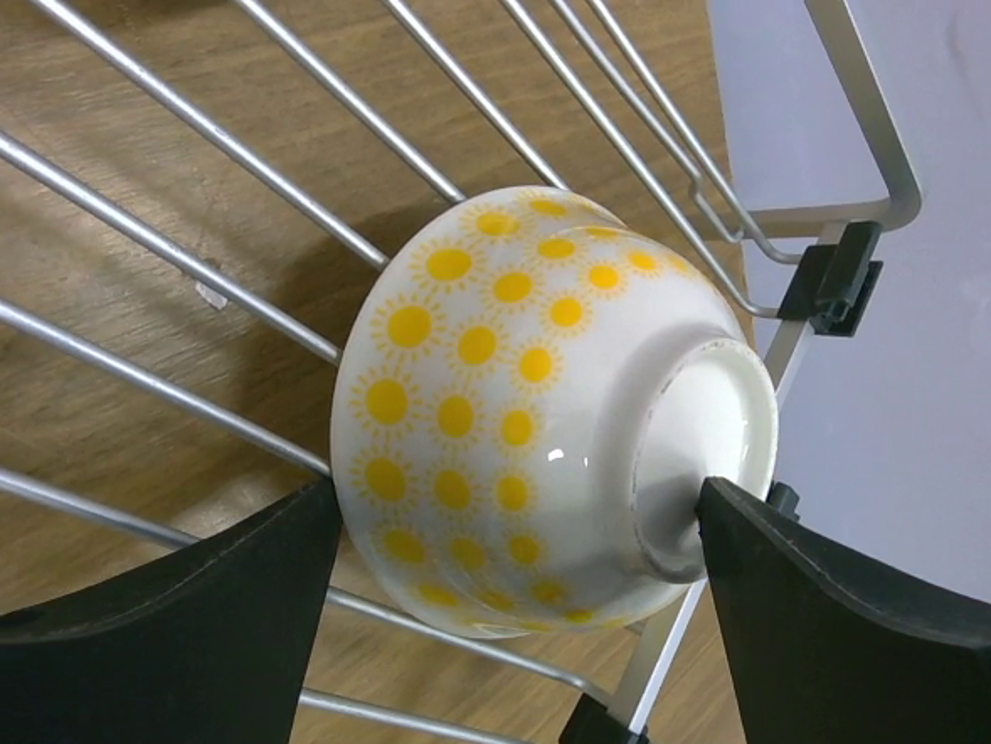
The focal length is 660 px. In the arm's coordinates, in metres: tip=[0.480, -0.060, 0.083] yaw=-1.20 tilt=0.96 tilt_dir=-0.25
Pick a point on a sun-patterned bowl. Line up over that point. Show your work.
Sun-patterned bowl: at (547, 379)
Where the gripper would land: (515, 494)
Gap right in the image ≈ -0.013 m, after correcting for the viewing angle (in raw pixels, the point is right of the landing spot)
Gap up in the image ≈ 0.029 m
Image right, in the arm's axes = (cos(yaw), sin(yaw)) = (cos(-1.20), sin(-1.20)) = (0.362, -0.932)
Image up, in the arm's axes = (-sin(yaw), cos(yaw)) = (0.932, 0.362)
Move = gap right × image right + gap up × image up = -0.013 × (0.362, -0.932) + 0.029 × (0.932, 0.362) = (0.022, 0.023) m
New position = tip + move = (0.480, -0.060) + (0.022, 0.023) = (0.502, -0.037) m
Distance to move = √(0.022² + 0.023²) = 0.032 m
Lined up to begin with (within 0.02 m)? 0.032 ≥ 0.02, so no
